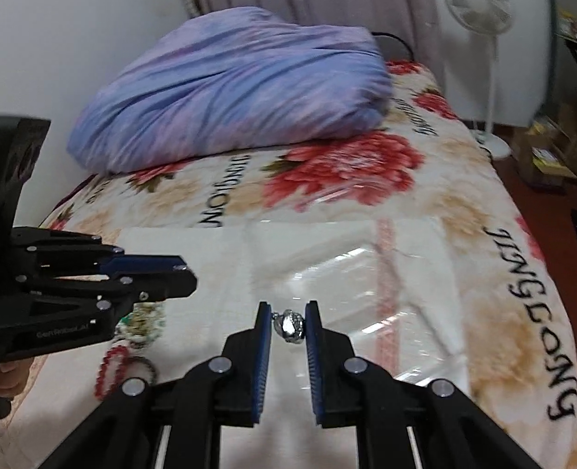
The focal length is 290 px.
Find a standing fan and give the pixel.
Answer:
[479,6]

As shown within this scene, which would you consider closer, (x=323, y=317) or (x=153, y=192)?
(x=323, y=317)

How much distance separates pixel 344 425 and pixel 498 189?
49.4 centimetres

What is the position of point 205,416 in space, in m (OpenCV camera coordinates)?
(-0.021, 0.046, 0.059)

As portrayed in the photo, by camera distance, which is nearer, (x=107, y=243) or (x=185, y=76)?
(x=107, y=243)

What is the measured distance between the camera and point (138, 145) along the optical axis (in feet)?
2.072

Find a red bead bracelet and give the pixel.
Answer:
(110, 368)

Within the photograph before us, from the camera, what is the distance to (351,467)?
156mm

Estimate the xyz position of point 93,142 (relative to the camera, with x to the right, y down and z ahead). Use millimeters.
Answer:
(-545, -262, 628)

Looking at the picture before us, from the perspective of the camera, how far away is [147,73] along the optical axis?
63.6 centimetres

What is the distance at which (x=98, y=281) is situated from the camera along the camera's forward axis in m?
0.122

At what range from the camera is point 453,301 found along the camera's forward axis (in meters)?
0.236

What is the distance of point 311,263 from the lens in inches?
12.82

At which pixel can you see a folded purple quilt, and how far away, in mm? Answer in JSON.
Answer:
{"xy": [233, 85], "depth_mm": 574}

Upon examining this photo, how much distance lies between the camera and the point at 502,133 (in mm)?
1254

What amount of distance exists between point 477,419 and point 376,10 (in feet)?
5.165

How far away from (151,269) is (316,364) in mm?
132

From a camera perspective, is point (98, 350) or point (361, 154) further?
point (361, 154)

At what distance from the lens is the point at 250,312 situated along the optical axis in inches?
11.61

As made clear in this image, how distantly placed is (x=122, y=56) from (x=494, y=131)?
1961mm
